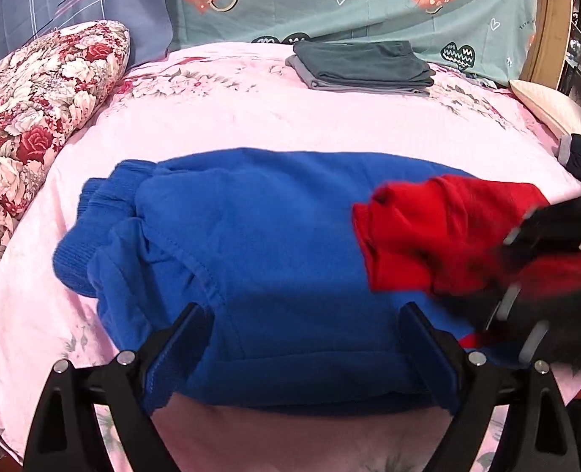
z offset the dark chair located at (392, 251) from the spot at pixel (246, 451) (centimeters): Not found.
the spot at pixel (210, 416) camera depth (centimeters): 9.8
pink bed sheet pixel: (257, 107)
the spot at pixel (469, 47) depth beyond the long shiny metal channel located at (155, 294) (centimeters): No long shiny metal channel in view.
